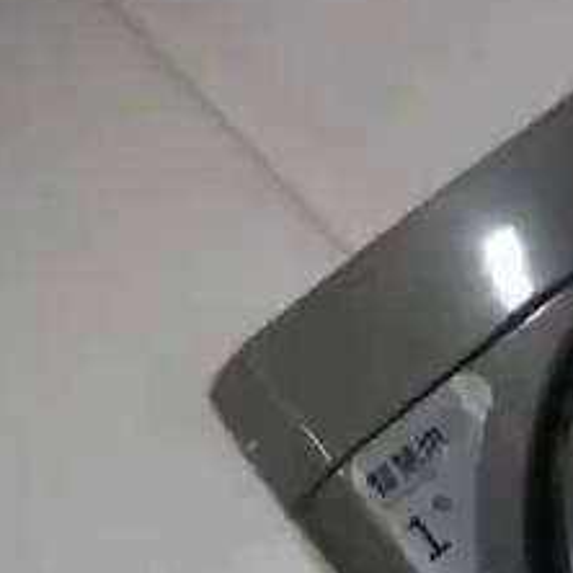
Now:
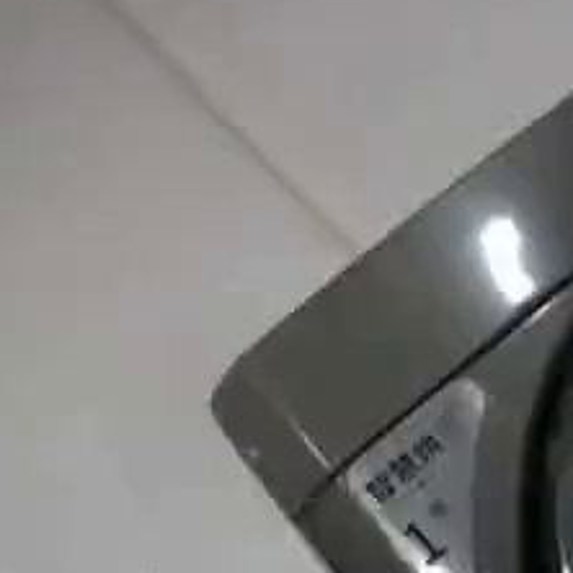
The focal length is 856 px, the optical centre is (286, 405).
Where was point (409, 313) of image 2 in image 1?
[411, 309]
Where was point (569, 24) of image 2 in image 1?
[572, 34]
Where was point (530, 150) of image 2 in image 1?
[530, 151]
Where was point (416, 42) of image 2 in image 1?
[419, 49]
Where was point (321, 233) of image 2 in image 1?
[315, 234]
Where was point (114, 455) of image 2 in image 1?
[110, 457]
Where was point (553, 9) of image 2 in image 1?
[556, 18]
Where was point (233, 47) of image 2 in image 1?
[236, 52]
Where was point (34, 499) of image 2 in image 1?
[28, 500]
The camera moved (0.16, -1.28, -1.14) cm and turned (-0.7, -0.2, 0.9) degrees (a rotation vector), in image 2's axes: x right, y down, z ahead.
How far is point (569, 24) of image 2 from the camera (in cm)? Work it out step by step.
In image 1: (572, 34)
Lens distortion: small
Corrected for the turn = (572, 34) rotated by (0.7, 0.2, -0.9) degrees = (571, 17)
Shift in y = 17 - 24 = -7 px, too small to triangulate
Depth ≈ 178.9 cm
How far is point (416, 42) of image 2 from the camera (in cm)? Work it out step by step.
In image 1: (419, 49)
Lens distortion: small
Corrected for the turn = (419, 49) rotated by (0.7, 0.2, -0.9) degrees = (417, 34)
Shift in y = 34 - 42 = -8 px, too small to triangulate
Depth ≈ 185.7 cm
